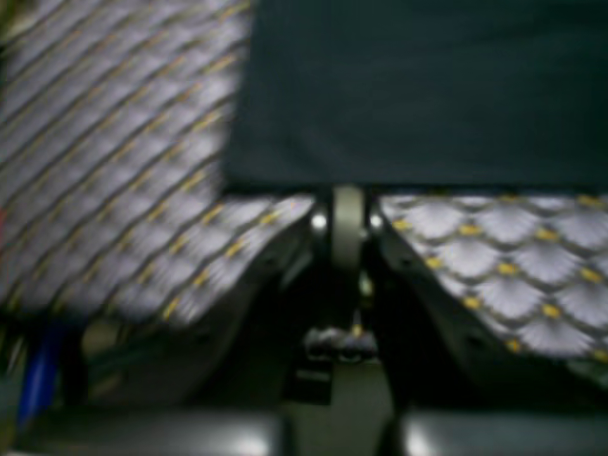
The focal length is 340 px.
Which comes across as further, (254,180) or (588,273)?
(254,180)

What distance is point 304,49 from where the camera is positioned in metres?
0.23

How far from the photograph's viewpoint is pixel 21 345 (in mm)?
307

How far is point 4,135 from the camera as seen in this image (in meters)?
0.28

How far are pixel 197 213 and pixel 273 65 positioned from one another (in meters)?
0.11

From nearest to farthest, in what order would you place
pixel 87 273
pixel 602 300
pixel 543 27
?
pixel 602 300, pixel 543 27, pixel 87 273

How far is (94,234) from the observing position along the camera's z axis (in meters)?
0.25

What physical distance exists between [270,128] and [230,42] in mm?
73

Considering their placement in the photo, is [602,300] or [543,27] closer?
[602,300]

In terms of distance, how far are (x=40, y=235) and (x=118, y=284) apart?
0.245ft

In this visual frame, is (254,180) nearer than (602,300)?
No

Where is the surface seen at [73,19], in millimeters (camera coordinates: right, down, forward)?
(-178, -162, 285)

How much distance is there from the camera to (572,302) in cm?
16.0

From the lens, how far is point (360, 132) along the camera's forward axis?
0.20m

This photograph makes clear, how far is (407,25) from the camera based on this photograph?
210 mm

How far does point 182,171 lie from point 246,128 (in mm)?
52

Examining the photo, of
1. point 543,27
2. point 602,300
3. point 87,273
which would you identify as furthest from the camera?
point 87,273

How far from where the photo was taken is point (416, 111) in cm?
19.9

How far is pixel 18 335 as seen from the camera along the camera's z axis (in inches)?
11.98

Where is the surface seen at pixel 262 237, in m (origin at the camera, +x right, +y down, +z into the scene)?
(-0.024, 0.006, 0.213)

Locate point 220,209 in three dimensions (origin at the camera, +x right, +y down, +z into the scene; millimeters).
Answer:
(-52, -11, 224)

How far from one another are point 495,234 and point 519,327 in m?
0.05

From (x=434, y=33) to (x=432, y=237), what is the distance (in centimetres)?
12.7
